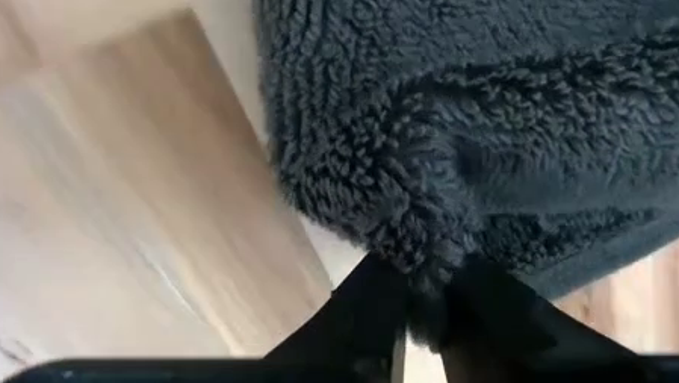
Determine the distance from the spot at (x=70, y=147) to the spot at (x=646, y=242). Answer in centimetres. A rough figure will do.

About 15 centimetres.

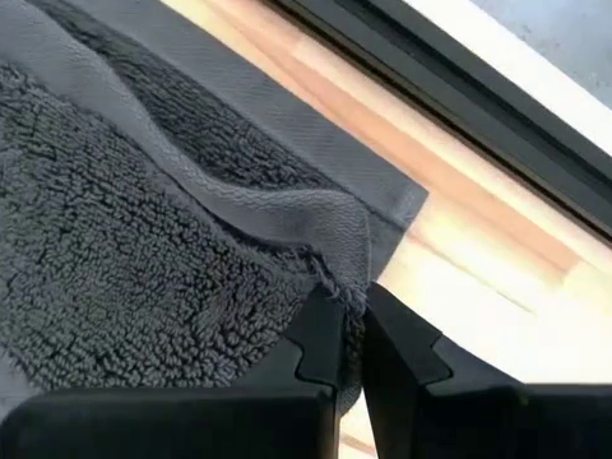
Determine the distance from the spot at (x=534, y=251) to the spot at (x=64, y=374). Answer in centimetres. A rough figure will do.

About 18 centimetres.

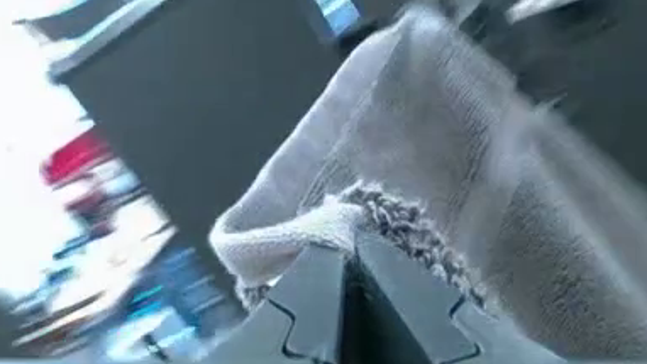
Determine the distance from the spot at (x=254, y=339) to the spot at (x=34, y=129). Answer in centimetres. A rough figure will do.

About 262 centimetres.

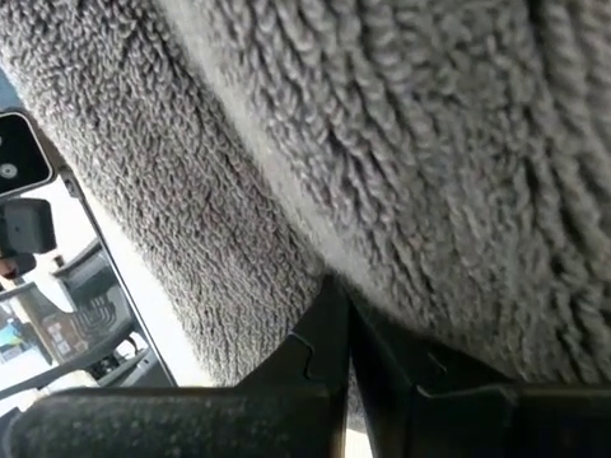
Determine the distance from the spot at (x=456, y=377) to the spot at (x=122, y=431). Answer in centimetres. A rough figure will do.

About 5 centimetres.

